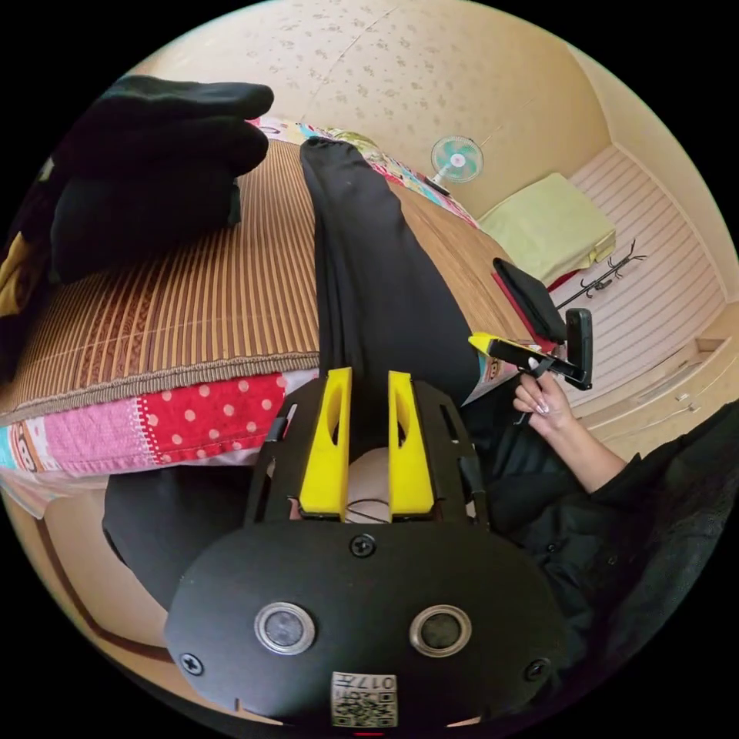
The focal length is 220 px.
**What is the depth value of point (182,394)?**
12.9 cm

**Checking: how far is point (341,233) from point (265,336)?**
21.4 cm

**Quick one: depth of point (265,336)?**
17.8 cm

**Tell me whether point (233,224) is closer to the camera than point (341,233).**
yes

**Distance from camera to point (285,230): does it exceed 40 cm?**
no

**If I'm looking through this camera, how far away is point (242,306)?**
17.8 cm

**Distance from point (242,306) to point (182,394)?**
9.7 cm

